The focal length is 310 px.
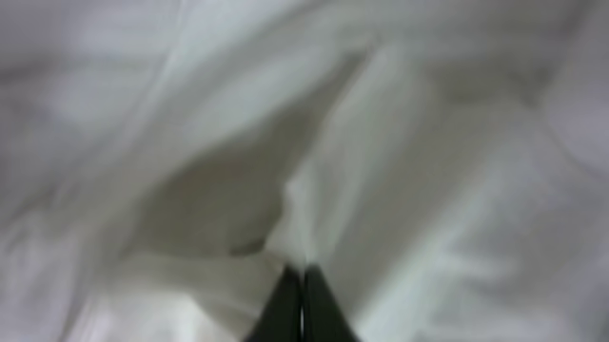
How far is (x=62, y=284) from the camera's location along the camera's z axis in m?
0.168

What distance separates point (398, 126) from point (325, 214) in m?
0.059

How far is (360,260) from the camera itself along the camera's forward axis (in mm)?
160

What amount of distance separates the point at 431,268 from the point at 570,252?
6.8cm

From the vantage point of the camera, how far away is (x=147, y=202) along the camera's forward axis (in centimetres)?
16.7

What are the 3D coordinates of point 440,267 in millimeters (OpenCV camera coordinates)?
(70, 50, 159)

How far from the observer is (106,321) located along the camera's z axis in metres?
0.163

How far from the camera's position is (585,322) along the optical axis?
0.152 m

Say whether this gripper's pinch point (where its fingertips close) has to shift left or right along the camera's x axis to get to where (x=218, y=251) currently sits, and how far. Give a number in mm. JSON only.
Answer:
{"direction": "left", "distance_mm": 44}

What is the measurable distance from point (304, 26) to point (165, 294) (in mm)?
160

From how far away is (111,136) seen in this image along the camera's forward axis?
168 millimetres

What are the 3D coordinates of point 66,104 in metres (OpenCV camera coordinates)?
(-0.133, -0.038, 0.170)

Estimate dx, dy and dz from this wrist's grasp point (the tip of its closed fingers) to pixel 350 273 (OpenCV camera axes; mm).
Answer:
(24, 19, 65)

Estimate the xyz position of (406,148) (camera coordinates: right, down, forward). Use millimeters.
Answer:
(52, -12, 159)

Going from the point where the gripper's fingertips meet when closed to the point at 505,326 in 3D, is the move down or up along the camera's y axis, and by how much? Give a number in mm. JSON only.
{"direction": "down", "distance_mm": 45}

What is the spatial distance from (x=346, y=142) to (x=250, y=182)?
54 mm

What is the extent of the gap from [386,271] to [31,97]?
0.712 feet

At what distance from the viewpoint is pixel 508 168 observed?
155 millimetres

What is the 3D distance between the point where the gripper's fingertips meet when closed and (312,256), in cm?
6.5

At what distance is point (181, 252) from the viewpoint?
16.3 cm

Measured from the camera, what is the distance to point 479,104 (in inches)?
6.17

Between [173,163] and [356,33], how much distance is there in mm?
119
